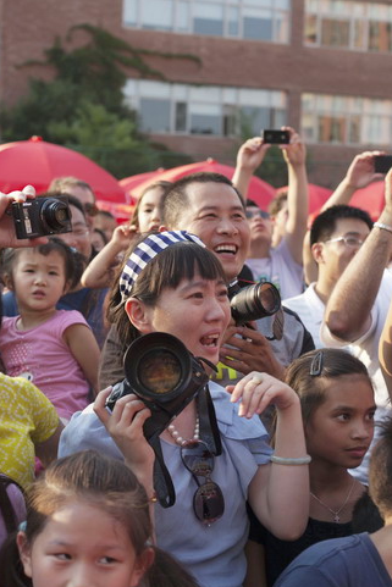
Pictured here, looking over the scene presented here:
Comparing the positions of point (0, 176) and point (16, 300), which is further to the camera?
point (0, 176)

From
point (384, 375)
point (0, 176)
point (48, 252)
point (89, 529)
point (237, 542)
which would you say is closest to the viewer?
point (89, 529)

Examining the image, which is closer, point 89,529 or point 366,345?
point 89,529

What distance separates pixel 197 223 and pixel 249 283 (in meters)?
0.32

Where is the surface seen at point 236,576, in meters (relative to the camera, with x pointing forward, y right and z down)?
(2.49, 0.10, 0.71)

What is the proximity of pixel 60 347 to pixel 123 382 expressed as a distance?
2.06m

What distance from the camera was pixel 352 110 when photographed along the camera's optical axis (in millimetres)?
33029

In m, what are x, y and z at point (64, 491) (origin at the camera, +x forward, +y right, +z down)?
(2.13, -0.28, 0.43)

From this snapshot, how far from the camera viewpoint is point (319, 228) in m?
5.06

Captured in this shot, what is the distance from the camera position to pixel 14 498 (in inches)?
98.0

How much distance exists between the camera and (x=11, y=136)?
28.4 m

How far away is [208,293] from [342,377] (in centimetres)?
70

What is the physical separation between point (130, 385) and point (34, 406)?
0.82 meters

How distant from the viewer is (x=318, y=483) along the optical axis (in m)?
3.01

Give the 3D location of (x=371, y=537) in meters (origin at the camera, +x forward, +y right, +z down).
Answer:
(2.27, 0.40, 0.56)

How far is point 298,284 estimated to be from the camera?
20.2 feet

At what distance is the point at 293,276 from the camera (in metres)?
6.13

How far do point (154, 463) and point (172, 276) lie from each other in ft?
1.63

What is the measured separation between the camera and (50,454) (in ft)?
9.77

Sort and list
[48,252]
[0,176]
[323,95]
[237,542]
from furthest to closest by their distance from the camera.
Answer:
[323,95] → [0,176] → [48,252] → [237,542]

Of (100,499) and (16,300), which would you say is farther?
(16,300)

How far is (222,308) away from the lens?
2.59 m

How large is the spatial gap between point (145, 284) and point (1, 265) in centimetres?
222
